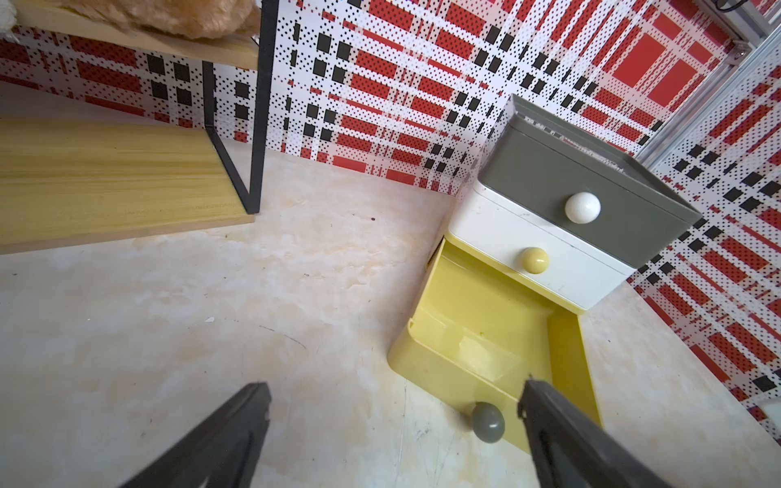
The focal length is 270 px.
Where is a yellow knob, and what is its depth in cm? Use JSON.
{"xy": [535, 261], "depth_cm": 30.1}
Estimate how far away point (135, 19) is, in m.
0.174
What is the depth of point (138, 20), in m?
0.176
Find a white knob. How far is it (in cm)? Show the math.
Pixel: (581, 209)
Edge pixels: (582, 192), (582, 223)
Span in the image = 223 - 192 = 31 px
True span: about 2.8 cm
Depth = focal length * true span / span in the image = 270 * 2.8 / 31 = 24.4 cm
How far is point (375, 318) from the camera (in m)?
0.309
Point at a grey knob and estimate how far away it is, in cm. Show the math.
Pixel: (486, 415)
Edge pixels: (471, 422), (504, 422)
Span in the image = 504 - 471 = 33 px
True span: about 2.8 cm
Depth = focal length * true span / span in the image = 270 * 2.8 / 33 = 22.9 cm
